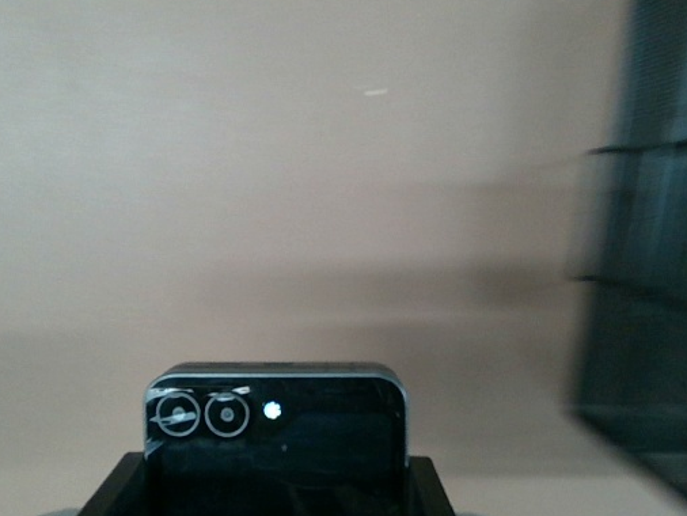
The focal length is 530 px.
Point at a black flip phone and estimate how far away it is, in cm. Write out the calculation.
Position in the image: (276, 461)
Edges: (148, 486), (403, 486)
Apparent span = 403 − 148 = 255 px
Real span ≈ 6.9 cm
Depth = focal length × real span ÷ apparent span = 530 × 6.9 ÷ 255 = 14.3 cm
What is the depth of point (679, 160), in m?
0.279
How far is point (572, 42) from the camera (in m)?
0.342
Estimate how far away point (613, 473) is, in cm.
40.8
